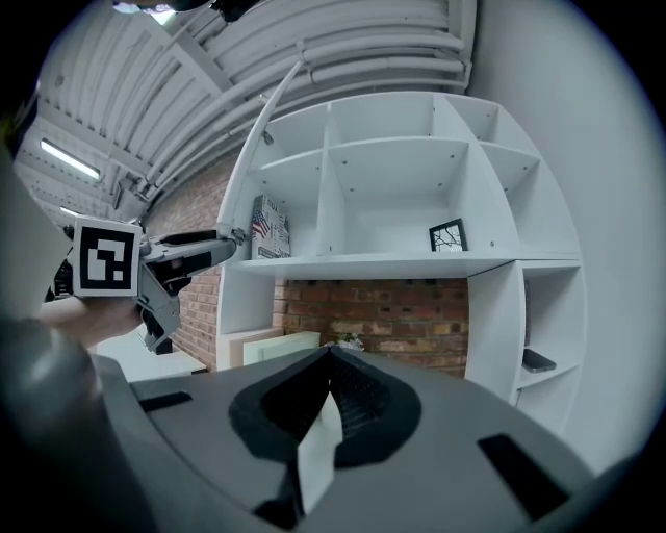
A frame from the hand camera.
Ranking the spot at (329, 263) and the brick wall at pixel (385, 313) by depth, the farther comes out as the brick wall at pixel (385, 313).
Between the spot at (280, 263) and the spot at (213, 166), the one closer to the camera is the spot at (280, 263).
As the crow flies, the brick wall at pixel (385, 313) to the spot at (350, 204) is 42.5 cm.
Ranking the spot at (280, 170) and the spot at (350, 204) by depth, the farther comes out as the spot at (350, 204).
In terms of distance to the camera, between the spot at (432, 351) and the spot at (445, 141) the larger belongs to the spot at (432, 351).
